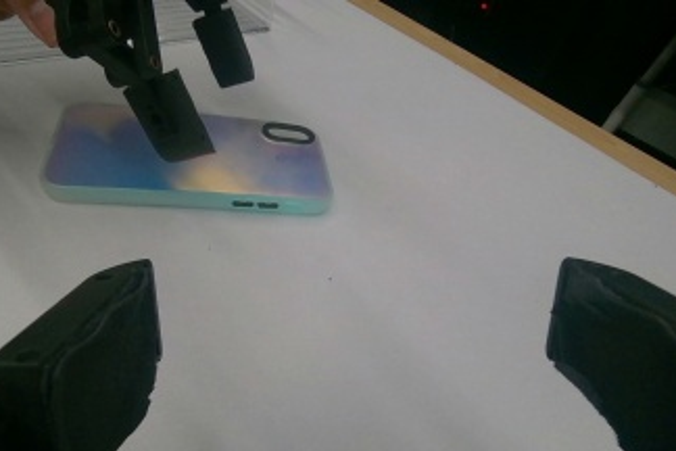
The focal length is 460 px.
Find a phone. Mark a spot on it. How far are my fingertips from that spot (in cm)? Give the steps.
Where the fingertips would meet: at (348, 277), depth ≈ 11.2 cm
Phone: at (261, 174), depth ≈ 25.3 cm
Ahead = object depth - fingertip depth = 25.3 - 11.2 = 14.1 cm
Right of the fingertips ≈ -3.7 cm
Down from the fingertips ≈ -4.9 cm
Straight-line distance = √(ahead² + right² + down²) = √(14.1² + (-3.7)² + (-4.9)²) = 15.4 cm
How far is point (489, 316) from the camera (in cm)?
22.5
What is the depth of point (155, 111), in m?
0.19
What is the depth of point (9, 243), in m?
0.20
